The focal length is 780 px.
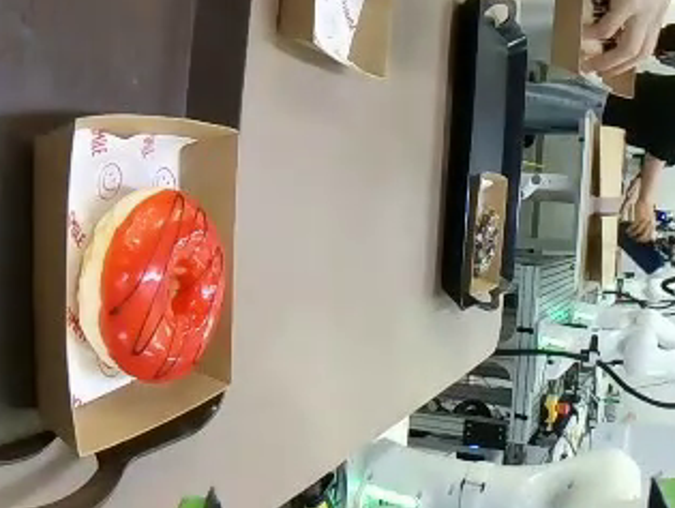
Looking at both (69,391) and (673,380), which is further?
(673,380)

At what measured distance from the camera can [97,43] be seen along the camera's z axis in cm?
35.4

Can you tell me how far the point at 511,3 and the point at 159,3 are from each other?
2.351 ft

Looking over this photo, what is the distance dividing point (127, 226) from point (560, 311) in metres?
2.54

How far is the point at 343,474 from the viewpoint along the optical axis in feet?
3.34

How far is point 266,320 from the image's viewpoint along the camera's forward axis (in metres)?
0.54

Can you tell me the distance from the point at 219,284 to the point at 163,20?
0.472ft

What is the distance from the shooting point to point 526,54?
43.15 inches

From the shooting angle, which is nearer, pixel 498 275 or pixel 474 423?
pixel 498 275

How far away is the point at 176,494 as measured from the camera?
448 mm

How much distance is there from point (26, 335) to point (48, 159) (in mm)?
78

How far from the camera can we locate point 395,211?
0.74 metres

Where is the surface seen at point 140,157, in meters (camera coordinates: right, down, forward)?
(-0.097, -0.046, 0.370)

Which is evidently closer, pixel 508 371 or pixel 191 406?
pixel 191 406

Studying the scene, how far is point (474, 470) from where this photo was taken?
106.9 centimetres

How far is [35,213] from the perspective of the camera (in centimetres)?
32.7

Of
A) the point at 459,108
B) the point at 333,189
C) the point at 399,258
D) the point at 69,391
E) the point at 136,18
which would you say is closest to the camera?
the point at 69,391

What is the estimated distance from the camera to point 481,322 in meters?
1.07

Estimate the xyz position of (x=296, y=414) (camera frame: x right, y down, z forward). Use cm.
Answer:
(-3.3, 12.2, 58.7)

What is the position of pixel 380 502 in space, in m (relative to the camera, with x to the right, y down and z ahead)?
(0.054, 0.352, 1.065)

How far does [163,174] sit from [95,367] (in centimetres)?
10.5

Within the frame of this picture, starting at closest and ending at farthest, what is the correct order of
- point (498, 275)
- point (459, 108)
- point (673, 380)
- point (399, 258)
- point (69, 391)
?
point (69, 391), point (399, 258), point (459, 108), point (498, 275), point (673, 380)

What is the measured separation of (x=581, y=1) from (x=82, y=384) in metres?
0.47
